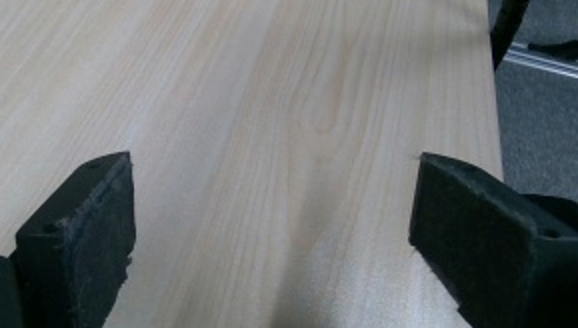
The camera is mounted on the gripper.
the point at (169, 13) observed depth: 8 in.
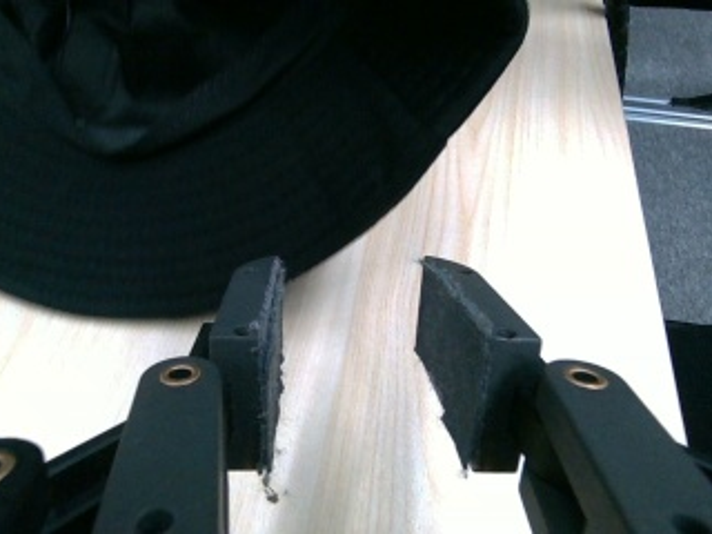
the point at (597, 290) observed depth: 7 in.
